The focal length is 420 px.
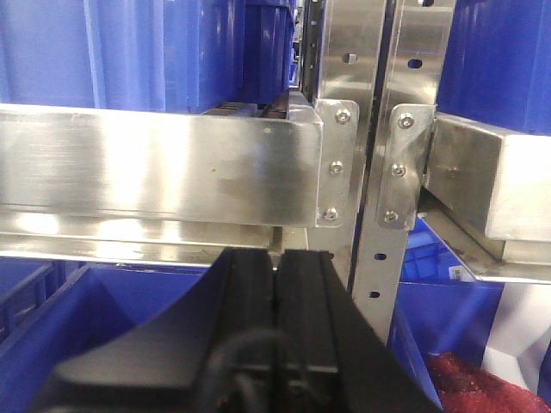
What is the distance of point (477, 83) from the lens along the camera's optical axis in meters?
0.465

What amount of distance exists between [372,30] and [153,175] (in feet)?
0.712

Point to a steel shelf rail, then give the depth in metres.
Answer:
(155,176), 0.267 metres

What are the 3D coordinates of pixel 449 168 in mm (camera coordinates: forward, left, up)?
(349, -149, 16)

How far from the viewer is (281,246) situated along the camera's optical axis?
0.326 meters

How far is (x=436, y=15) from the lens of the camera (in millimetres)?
358

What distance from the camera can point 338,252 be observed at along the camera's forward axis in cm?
42.5

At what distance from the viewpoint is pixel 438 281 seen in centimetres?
90.2

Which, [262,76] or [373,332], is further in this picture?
[262,76]

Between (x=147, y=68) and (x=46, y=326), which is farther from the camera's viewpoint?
(x=46, y=326)

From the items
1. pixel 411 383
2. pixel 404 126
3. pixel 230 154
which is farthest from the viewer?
pixel 404 126

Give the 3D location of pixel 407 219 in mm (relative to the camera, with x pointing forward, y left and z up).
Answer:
(372, -123, -28)

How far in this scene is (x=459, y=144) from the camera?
32.7 cm

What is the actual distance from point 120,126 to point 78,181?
45mm

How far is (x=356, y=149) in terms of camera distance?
390mm

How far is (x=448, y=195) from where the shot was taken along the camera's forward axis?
1.159ft

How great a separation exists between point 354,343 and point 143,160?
21.5 centimetres

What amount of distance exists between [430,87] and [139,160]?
26.1cm
